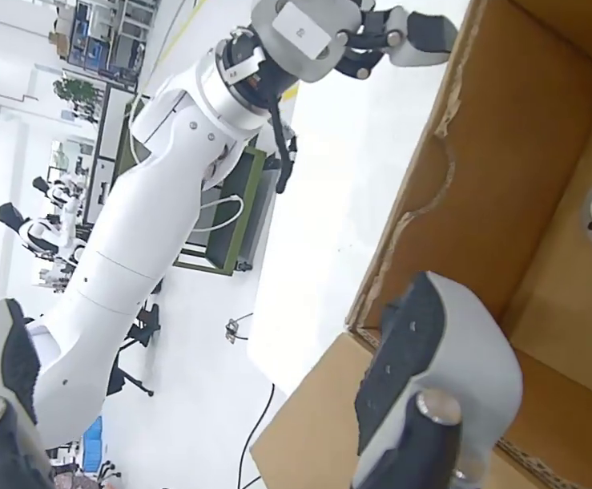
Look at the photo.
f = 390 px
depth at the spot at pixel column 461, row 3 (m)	0.443
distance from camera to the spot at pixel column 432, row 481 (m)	0.068
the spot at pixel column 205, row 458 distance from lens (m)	2.191
